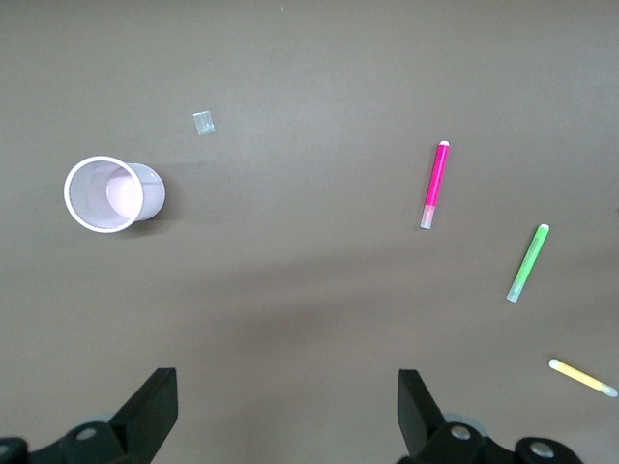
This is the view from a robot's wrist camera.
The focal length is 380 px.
Prompt: Tell me how much farther the gripper must advance to line up with the small scrap located at (204, 122). Use inches. Format: JSON
Response: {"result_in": 14.3}

Prompt: I need to center on the small scrap located at (204, 122). Shift left or right? Format: JSON
Response: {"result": "left"}

Prompt: In the wrist camera, up or down from the end effector centerline, how far is the small scrap located at (204, 122) in inches? Format: JSON Use signs: + is down.
Response: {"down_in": -7.3}

